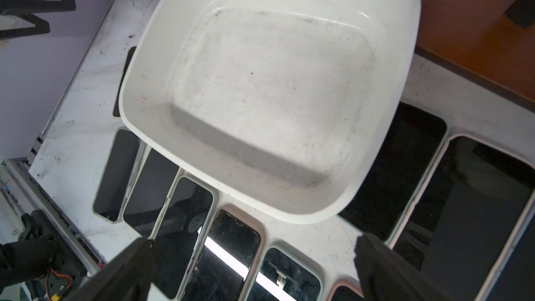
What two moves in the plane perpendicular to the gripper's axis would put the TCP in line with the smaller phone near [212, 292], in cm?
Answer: 5.4 cm left, then 22.0 cm down
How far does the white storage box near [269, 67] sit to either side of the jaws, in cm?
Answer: 2.5 cm right
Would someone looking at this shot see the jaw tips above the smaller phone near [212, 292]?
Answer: yes
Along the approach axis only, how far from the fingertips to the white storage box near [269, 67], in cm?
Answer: 27.7 cm
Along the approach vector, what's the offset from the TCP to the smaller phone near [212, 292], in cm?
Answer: 9.7 cm
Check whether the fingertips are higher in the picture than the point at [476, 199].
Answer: no
